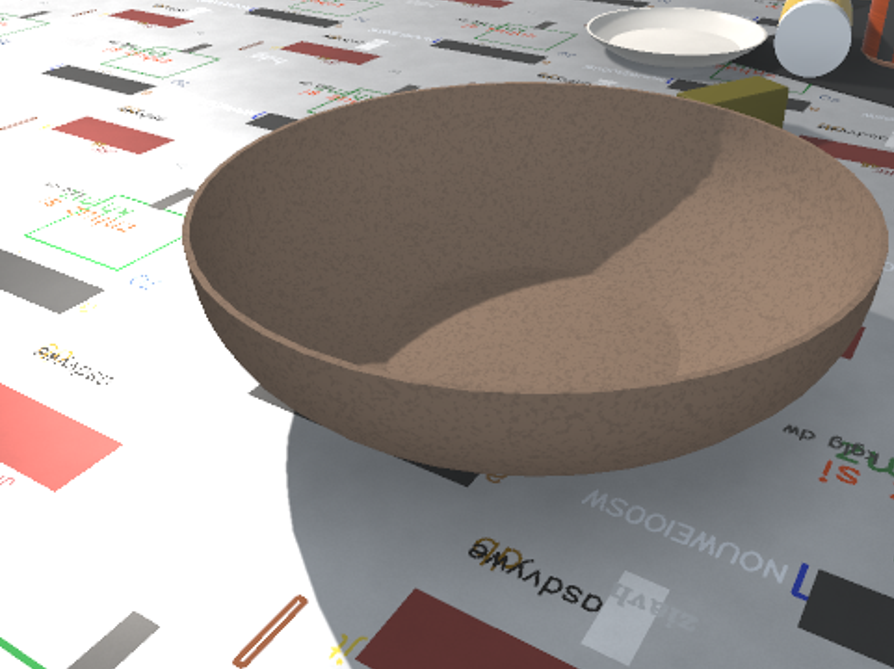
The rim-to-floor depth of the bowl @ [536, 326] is 2.7 in.
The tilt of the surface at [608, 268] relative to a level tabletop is 23°.
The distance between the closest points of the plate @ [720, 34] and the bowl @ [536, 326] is 10.1 in.
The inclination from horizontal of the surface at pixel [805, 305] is 42°.
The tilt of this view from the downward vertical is 56°.
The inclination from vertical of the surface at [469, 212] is 59°.
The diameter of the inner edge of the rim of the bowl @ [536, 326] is 9.7 in.
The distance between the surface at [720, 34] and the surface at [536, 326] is 19.0 in.
